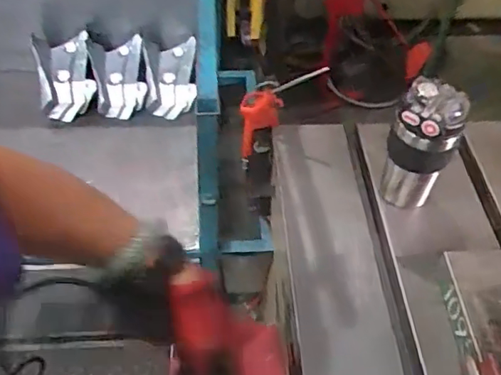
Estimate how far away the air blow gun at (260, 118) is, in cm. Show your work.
Endpoints: (245, 94), (248, 158)
Physical span ~ 10.5 cm
Span in pixels = sqrt((248 - 245)**2 + (158 - 94)**2) = 64 px
Focal length ~ 530 px
Depth = focal length * physical span / span in pixels = 530 * 10.5 / 64 = 87.0 cm
